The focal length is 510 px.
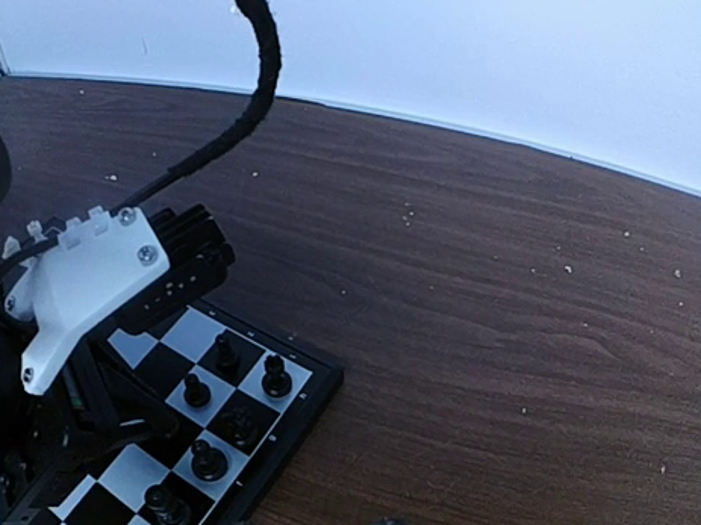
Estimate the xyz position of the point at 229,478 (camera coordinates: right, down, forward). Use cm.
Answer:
(-6.4, 11.7, 25.4)

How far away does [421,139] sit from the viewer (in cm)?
49.9

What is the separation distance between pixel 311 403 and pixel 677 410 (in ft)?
0.841

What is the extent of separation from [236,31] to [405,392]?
0.440 metres

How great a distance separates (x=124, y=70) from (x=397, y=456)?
1.952 feet

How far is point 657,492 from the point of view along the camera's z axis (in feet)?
0.868

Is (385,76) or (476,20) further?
(385,76)

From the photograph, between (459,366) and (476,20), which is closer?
(459,366)

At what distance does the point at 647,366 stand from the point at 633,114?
27.7cm

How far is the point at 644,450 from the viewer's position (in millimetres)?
285

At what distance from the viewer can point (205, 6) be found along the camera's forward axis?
52.0 centimetres

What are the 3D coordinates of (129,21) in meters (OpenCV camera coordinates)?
(-0.272, -0.305, 0.555)

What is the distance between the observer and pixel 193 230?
0.184 m

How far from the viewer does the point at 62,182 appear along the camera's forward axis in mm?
447

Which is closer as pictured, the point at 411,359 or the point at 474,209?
the point at 411,359

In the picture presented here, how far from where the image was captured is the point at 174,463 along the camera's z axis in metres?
0.258

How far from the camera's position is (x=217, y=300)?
1.170 ft

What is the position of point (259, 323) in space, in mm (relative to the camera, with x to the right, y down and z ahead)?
(-62, 41, 344)

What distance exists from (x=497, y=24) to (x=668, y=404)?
36.6cm

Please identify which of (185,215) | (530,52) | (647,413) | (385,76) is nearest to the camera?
(185,215)

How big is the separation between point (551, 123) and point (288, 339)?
0.364 metres

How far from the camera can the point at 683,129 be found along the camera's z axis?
0.454 meters

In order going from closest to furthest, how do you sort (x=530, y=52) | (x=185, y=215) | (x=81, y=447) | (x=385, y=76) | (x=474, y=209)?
1. (x=81, y=447)
2. (x=185, y=215)
3. (x=474, y=209)
4. (x=530, y=52)
5. (x=385, y=76)
